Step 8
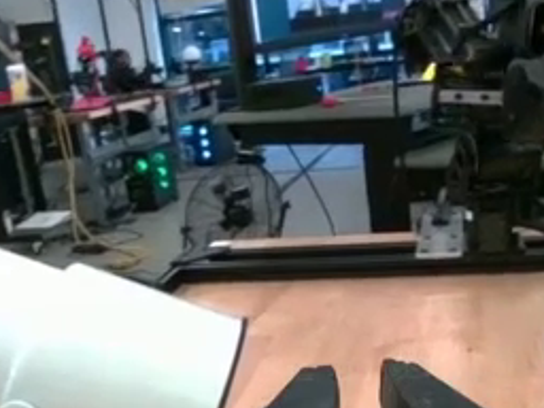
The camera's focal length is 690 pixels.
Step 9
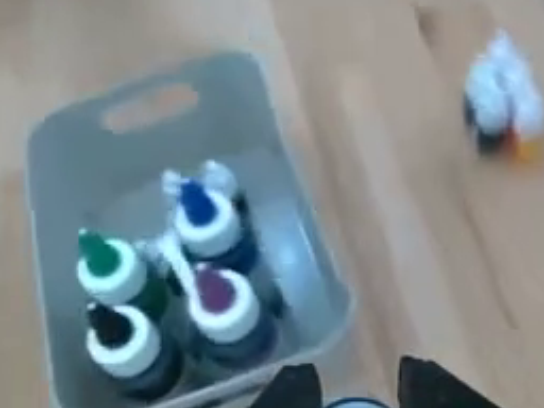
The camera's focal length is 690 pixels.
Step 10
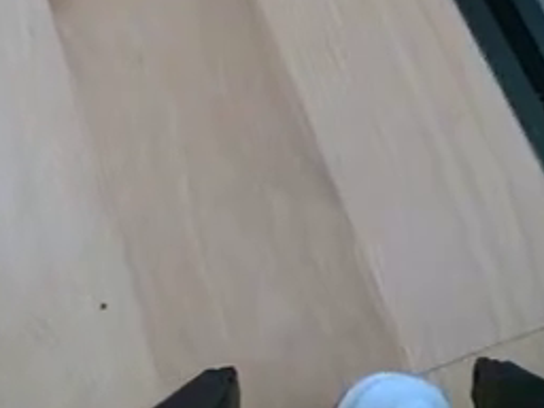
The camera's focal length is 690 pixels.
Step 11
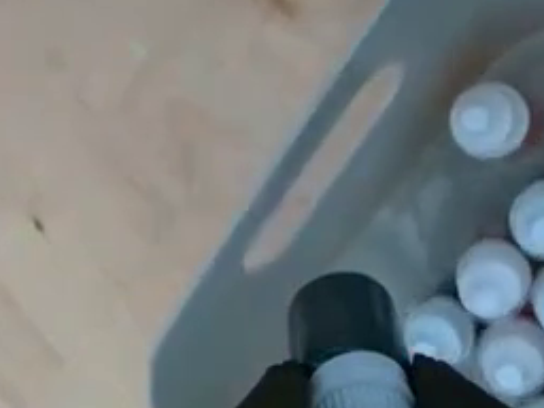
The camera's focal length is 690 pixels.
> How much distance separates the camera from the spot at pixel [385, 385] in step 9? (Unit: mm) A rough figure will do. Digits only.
348
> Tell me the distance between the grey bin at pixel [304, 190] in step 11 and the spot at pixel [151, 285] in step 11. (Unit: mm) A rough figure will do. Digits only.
72
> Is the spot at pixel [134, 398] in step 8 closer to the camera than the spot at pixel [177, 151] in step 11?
no
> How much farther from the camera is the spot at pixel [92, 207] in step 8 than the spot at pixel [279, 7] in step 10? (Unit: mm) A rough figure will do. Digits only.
4077
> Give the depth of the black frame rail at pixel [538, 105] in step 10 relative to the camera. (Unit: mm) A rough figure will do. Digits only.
154
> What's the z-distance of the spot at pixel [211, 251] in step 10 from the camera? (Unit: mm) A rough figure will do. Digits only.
140
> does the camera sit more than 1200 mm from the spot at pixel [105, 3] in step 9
no
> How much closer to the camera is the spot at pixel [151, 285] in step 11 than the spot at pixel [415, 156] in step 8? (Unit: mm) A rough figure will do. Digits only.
902
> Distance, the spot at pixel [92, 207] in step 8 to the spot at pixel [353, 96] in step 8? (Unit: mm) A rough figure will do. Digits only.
3155
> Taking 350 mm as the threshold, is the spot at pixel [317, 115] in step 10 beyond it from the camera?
no
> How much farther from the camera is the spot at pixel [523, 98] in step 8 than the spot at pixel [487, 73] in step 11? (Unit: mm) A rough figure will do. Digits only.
318
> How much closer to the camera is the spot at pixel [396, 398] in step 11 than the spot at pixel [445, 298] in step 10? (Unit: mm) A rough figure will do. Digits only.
46
